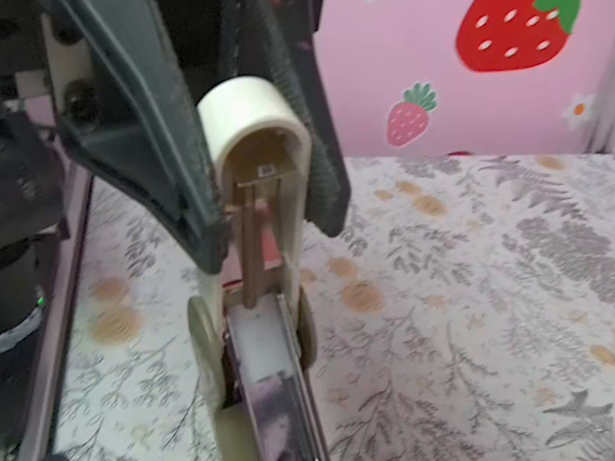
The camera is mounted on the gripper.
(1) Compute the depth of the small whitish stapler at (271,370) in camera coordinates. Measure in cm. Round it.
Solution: Roughly 15 centimetres.
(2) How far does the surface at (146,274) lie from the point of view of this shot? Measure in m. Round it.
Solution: 0.52 metres or so.
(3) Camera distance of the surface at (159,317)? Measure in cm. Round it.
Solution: It's about 48 centimetres away.
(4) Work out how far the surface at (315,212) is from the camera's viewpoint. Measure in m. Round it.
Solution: The camera is 0.13 metres from the surface at (315,212).
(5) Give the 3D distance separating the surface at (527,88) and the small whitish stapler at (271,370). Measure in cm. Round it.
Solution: My estimate is 78 centimetres.
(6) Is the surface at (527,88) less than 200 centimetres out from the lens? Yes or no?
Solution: Yes
